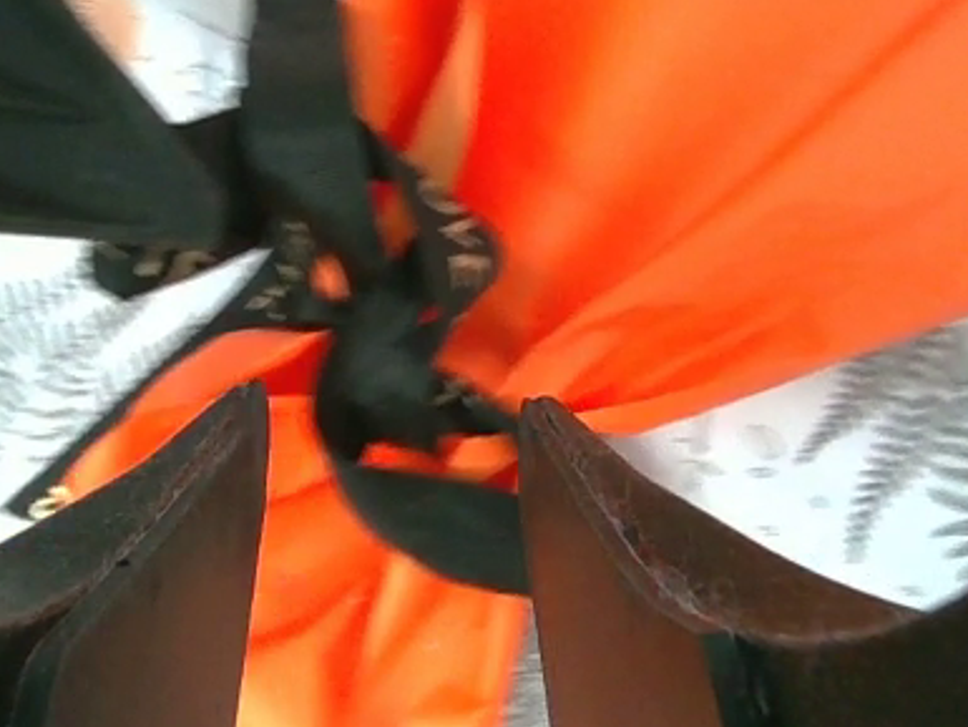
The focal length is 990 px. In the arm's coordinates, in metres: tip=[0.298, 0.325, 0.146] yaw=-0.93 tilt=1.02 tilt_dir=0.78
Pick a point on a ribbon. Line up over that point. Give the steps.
Ribbon: at (373, 355)
Spot straight below the gripper: (466, 418)
Offset right in the image ≈ -0.020 m
Offset up in the image ≈ 0.014 m
Image right, in the arm's axes = (cos(yaw), sin(yaw)) = (cos(-0.93), sin(-0.93)) = (0.598, -0.802)
Image up, in the arm's axes = (-sin(yaw), cos(yaw)) = (0.802, 0.598)
Move = offset right × image right + offset up × image up = -0.020 × (0.598, -0.802) + 0.014 × (0.802, 0.598) = (-0.001, 0.024) m
Goal = tip + move = (0.298, 0.325) + (-0.001, 0.024) = (0.297, 0.349) m
Distance to move = √((-0.001)² + 0.024²) = 0.024 m
Lined up already (within 0.02 m)? 0.024 ≥ 0.02, so no
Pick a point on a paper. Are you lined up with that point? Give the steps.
Paper: at (800, 69)
Spot straight below the gripper: (466, 418)
Offset right in the image ≈ 0.076 m
Offset up in the image ≈ 0.080 m
Image right, in the arm's axes = (cos(yaw), sin(yaw)) = (cos(-0.93), sin(-0.93)) = (0.598, -0.802)
Image up, in the arm's axes = (-sin(yaw), cos(yaw)) = (0.802, 0.598)
Move = offset right × image right + offset up × image up = 0.076 × (0.598, -0.802) + 0.080 × (0.802, 0.598) = (0.110, -0.013) m
Goal = tip + move = (0.298, 0.325) + (0.110, -0.013) = (0.408, 0.312) m
Distance to move = √(0.110² + (-0.013)²) = 0.111 m
Lined up (within 0.02 m)? 0.111 ≥ 0.02, so no
